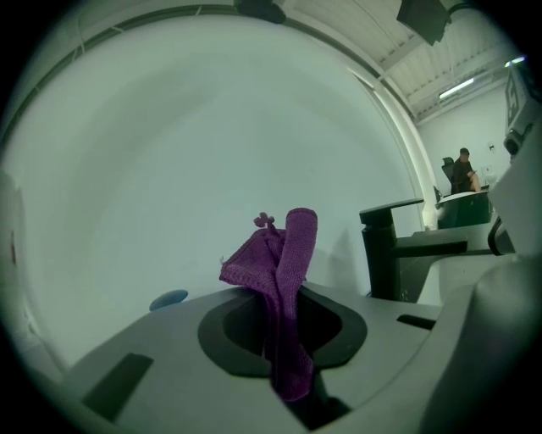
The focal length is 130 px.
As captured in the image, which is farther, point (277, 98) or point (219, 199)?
point (277, 98)

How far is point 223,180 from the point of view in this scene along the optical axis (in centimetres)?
15.5

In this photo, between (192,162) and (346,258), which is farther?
(346,258)

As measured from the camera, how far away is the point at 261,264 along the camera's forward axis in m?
0.098

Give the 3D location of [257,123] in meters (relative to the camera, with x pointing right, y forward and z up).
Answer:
(-0.027, 0.182, 0.155)

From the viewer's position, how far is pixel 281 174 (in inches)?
7.33

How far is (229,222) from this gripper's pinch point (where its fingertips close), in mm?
89

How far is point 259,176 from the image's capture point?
17.3 centimetres

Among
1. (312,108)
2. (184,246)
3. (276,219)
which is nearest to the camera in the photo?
(184,246)

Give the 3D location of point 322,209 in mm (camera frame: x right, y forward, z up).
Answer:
(82, 206, 12)

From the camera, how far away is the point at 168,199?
0.128 meters

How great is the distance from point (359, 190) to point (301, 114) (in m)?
0.209

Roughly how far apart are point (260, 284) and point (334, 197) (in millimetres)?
201

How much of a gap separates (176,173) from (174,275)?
12.5cm

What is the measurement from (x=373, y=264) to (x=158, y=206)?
309 mm

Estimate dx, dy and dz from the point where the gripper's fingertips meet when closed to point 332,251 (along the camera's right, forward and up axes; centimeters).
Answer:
(9.4, 9.4, -0.5)

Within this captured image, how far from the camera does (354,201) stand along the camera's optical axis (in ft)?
0.791

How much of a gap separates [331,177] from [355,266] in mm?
180

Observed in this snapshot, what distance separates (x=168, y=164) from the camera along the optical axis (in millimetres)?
130

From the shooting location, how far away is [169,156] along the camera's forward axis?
13.1cm

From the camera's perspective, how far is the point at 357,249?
0.225 metres

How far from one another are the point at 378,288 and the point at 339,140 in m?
0.314

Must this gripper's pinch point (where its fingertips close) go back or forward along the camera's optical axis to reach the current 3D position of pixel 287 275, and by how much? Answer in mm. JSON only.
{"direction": "back", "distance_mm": 21}

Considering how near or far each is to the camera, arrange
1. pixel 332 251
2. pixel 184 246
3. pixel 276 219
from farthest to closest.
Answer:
pixel 332 251 > pixel 276 219 > pixel 184 246

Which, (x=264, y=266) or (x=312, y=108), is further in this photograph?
(x=312, y=108)

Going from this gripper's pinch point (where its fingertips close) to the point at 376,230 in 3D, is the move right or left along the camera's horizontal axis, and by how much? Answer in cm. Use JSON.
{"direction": "right", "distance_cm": 14.3}

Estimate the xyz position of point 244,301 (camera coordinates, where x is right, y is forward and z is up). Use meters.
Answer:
(-0.018, 0.069, -0.052)
